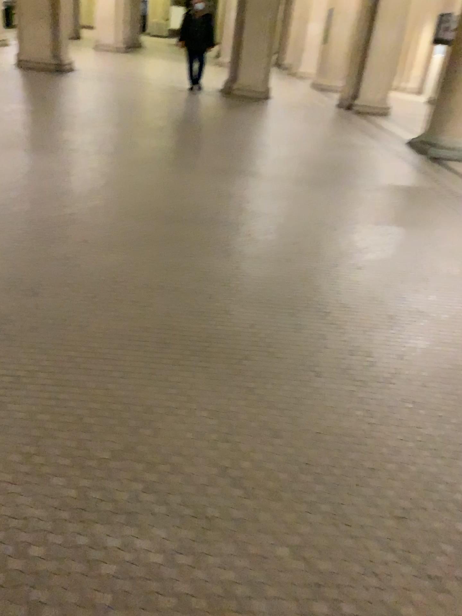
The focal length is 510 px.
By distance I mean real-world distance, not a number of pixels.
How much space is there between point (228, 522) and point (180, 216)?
2555mm

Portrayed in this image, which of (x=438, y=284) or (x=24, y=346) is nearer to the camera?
(x=24, y=346)

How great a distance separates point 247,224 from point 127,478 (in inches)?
96.8

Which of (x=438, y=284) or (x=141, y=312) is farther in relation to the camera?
(x=438, y=284)

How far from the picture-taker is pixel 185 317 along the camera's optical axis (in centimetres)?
248

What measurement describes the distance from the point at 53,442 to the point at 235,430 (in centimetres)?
62

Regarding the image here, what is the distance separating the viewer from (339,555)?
1444 mm

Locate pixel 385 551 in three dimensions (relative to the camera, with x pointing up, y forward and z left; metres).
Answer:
(-0.72, 1.48, -0.45)

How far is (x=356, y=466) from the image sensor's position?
5.77 feet

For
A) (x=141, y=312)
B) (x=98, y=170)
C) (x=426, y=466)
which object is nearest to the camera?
(x=426, y=466)

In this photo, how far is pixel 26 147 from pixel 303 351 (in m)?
3.78

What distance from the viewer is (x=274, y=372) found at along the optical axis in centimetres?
218

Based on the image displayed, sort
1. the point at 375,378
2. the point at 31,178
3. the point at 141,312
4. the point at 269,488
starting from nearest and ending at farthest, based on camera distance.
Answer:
1. the point at 269,488
2. the point at 375,378
3. the point at 141,312
4. the point at 31,178

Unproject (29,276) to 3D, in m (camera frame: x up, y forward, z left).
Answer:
(0.13, 2.64, 1.04)

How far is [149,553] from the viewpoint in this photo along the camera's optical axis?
1371 mm

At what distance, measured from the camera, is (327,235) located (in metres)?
3.73

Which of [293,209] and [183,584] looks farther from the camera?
[293,209]

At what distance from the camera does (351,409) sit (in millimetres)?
2031

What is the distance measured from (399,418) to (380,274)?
1413 millimetres

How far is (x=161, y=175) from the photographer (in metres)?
4.50

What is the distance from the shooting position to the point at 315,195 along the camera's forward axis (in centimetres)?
459

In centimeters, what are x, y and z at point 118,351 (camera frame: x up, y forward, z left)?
(-21, 217, 48)

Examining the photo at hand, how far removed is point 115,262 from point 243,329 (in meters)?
0.93
